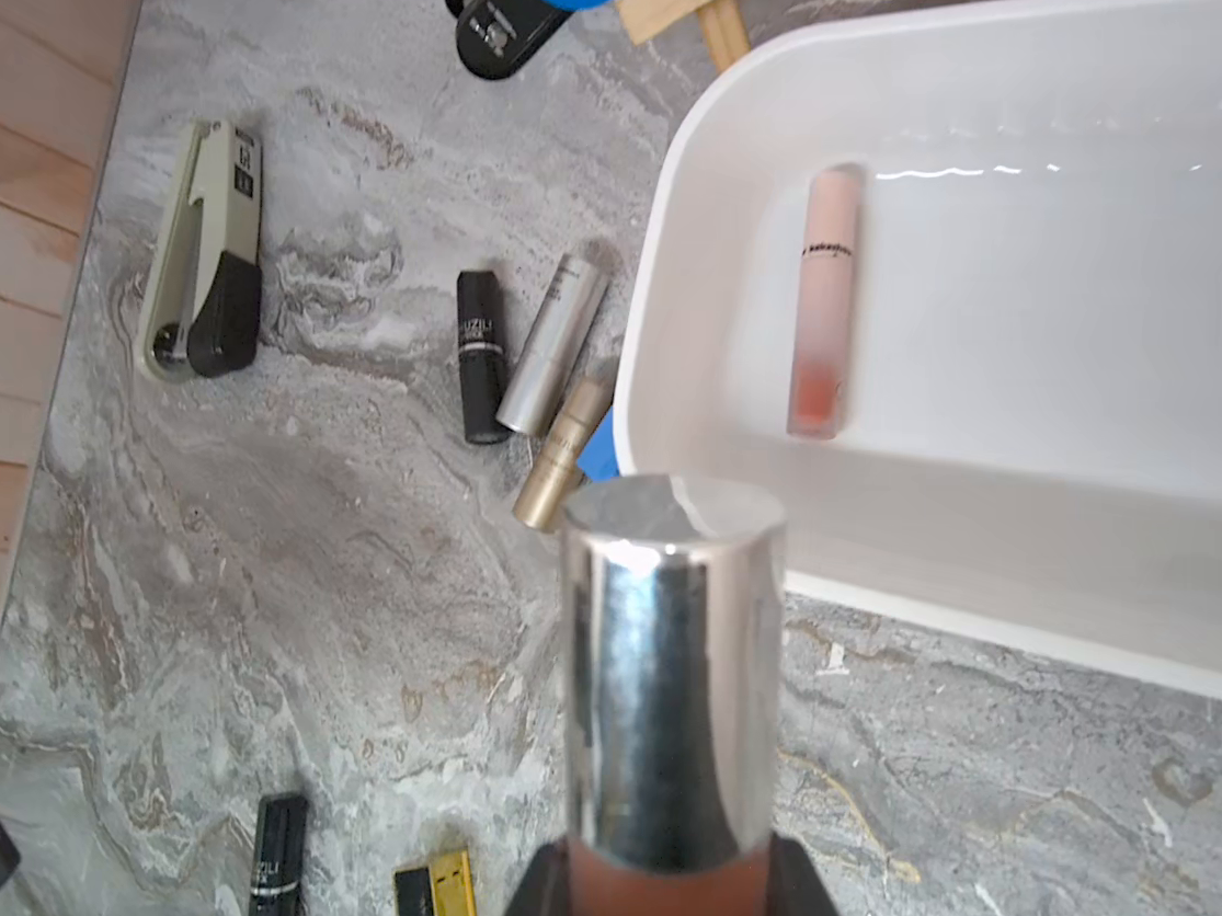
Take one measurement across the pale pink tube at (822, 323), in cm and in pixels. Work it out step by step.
Physical span: about 9.3 cm
Edge pixels: (814, 438), (835, 167)
Span in the image = sqrt((835 - 814)^2 + (438 - 167)^2) = 272 px
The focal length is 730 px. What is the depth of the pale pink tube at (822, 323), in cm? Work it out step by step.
Distance = focal length * physical span / span in the image = 730 * 9.3 / 272 = 25.0 cm
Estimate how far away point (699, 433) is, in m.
0.274
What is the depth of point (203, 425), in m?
0.453
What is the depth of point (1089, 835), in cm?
22.4
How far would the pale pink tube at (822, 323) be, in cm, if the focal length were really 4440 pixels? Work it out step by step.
Distance = focal length * physical span / span in the image = 4440 * 9.3 / 272 = 151.8 cm
